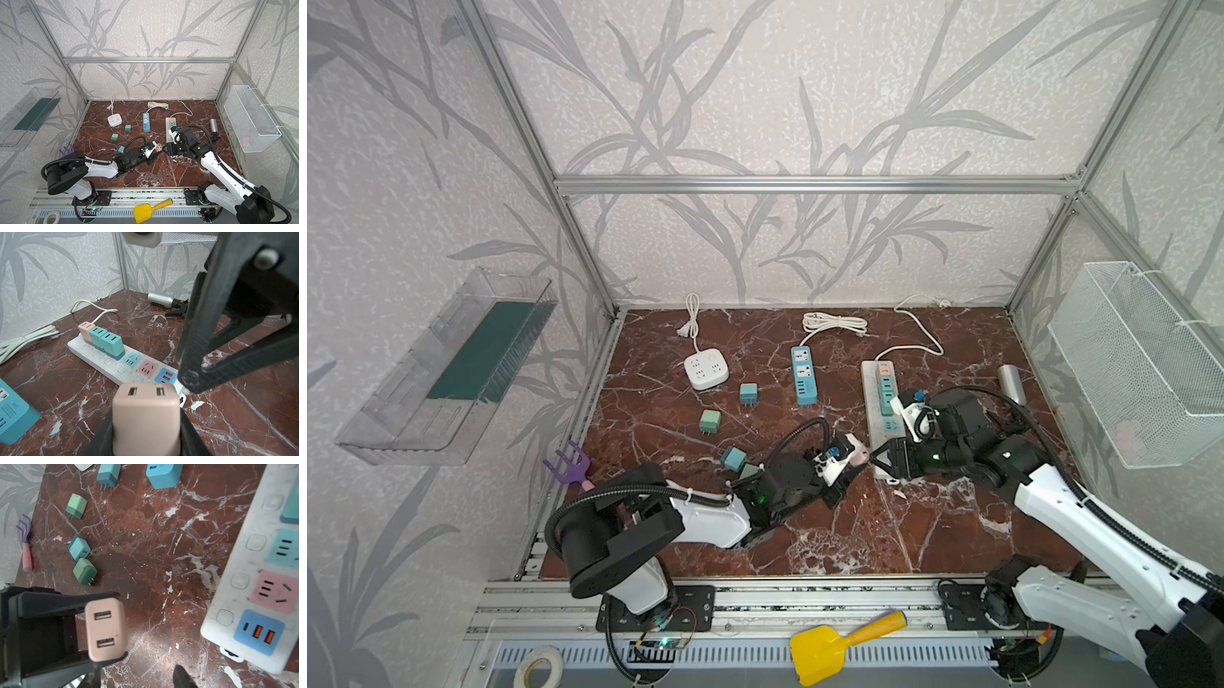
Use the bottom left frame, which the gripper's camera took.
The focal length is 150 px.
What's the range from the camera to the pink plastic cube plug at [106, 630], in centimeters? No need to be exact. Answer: Depth: 11 centimeters.
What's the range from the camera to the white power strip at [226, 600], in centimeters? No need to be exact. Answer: Depth: 17 centimeters.
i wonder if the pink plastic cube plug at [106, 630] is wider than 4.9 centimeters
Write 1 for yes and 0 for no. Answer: 0
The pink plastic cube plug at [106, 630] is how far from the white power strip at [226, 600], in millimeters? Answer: Close to 144 millimeters.
